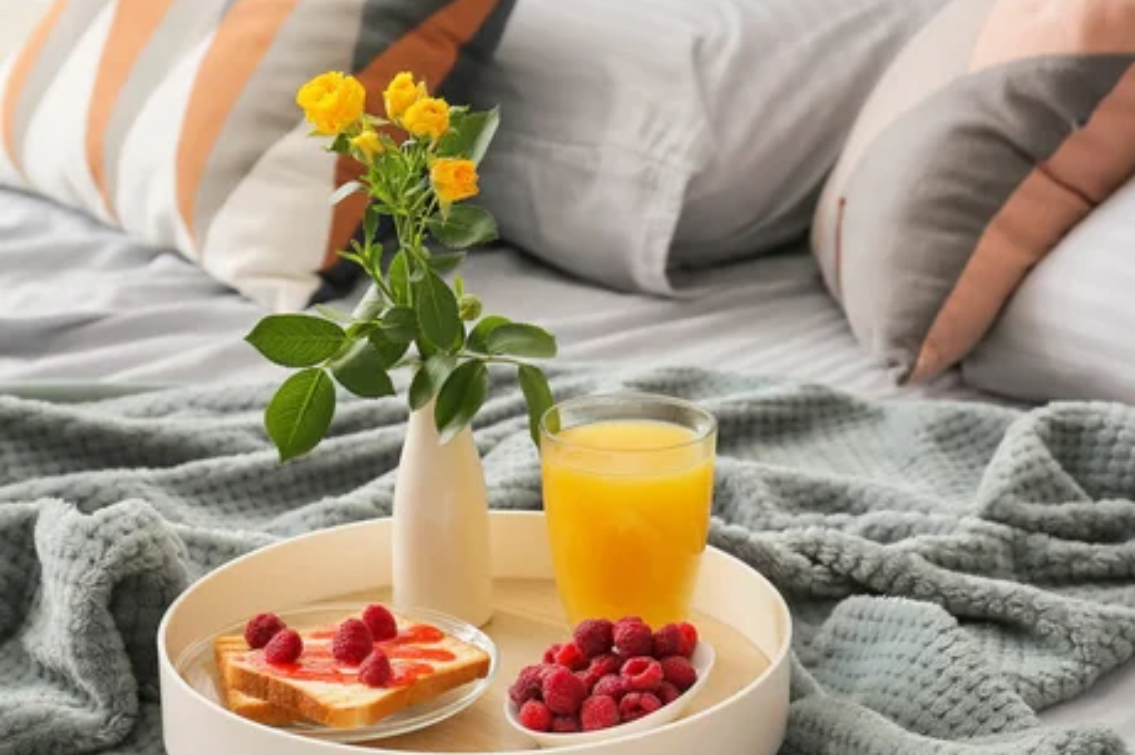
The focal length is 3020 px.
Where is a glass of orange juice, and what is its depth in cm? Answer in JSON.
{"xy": [627, 502], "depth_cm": 167.7}
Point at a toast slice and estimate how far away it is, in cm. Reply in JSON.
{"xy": [341, 682], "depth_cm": 155.1}
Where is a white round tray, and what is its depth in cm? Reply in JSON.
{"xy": [474, 743], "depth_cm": 157.5}
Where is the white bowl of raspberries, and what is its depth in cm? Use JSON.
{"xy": [610, 682], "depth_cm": 154.8}
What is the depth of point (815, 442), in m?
2.134
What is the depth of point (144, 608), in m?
1.708
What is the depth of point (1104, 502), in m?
1.952
